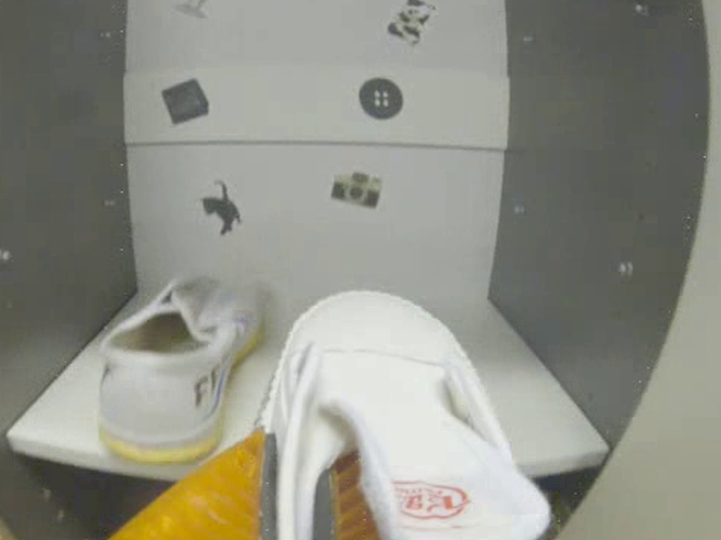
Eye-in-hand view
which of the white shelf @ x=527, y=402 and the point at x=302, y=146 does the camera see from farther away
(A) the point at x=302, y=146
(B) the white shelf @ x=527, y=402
(A) the point at x=302, y=146
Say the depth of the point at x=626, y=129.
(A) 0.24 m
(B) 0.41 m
(A) 0.24 m
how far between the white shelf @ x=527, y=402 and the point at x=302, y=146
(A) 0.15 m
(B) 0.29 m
(B) 0.29 m
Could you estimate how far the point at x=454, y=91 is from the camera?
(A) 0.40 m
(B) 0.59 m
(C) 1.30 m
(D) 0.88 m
(A) 0.40 m
